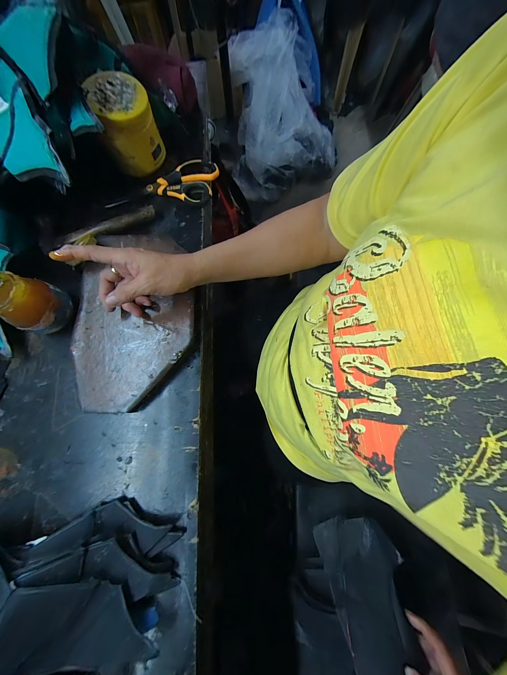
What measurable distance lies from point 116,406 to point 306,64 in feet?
5.844

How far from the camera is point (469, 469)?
0.487ft

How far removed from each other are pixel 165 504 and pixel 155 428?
0.304 feet

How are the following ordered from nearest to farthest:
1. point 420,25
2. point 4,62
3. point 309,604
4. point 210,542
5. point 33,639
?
point 33,639 → point 4,62 → point 309,604 → point 210,542 → point 420,25

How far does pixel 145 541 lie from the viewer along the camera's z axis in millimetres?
282

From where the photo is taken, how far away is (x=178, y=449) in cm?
31.6

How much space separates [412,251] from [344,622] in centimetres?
53.8

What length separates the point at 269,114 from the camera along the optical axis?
3.695 ft

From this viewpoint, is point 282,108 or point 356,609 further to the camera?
point 282,108

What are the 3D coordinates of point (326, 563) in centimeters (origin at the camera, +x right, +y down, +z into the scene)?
(12.9, 40.0, 41.7)

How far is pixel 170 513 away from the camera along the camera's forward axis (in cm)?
29.9

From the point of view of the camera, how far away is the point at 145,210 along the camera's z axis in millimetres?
391

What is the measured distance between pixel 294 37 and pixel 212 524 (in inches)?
80.99

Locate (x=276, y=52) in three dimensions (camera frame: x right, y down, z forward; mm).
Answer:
(102, -1288, 1064)

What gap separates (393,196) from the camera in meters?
0.220

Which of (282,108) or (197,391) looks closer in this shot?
(197,391)

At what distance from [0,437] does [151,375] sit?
0.225 metres

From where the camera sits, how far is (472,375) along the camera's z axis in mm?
151

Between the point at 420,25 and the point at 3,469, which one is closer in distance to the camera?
the point at 3,469

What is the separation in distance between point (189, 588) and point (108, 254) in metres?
0.407

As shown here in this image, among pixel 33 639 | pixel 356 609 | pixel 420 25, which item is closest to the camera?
pixel 33 639

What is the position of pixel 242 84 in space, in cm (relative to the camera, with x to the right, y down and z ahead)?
(-5.3, -123.5, 115.1)

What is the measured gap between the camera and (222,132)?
1.319 m
